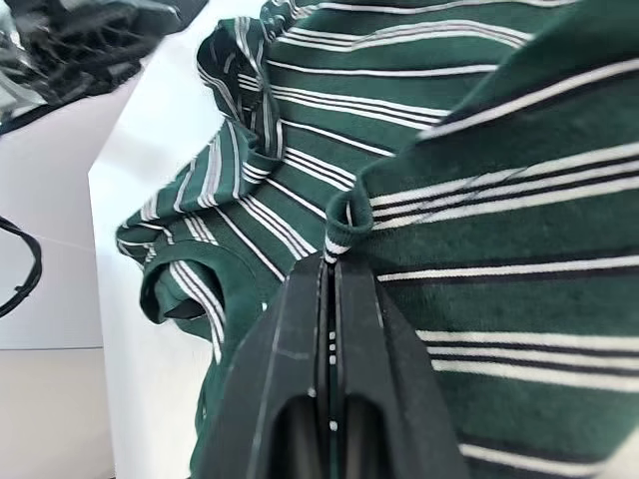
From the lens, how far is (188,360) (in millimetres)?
181

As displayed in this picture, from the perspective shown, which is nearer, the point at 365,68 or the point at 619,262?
the point at 619,262

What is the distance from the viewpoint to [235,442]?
5.1 cm

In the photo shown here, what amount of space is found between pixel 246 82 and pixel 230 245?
130mm

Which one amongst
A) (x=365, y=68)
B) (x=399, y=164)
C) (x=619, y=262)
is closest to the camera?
(x=619, y=262)

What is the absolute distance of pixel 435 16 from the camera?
13.0 cm

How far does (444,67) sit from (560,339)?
0.331 feet

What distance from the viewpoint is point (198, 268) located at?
170mm

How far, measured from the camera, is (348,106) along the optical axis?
0.148 m

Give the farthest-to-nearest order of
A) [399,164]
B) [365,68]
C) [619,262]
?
1. [365,68]
2. [399,164]
3. [619,262]

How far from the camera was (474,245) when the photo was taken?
0.083 meters

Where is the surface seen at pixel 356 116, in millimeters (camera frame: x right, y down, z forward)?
(15, -63, 141)

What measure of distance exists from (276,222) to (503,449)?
0.122 meters

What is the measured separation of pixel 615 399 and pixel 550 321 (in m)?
0.019

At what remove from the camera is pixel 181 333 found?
194 mm

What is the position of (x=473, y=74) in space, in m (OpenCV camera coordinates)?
(0.051, -0.060, 0.103)

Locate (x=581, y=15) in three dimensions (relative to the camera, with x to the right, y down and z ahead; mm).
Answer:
(70, -64, 80)

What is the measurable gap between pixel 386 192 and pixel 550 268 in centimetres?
5.0

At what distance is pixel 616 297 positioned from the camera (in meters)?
0.066

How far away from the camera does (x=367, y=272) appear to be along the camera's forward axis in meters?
0.086

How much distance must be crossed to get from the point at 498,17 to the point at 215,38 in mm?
194

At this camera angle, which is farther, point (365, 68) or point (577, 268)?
point (365, 68)
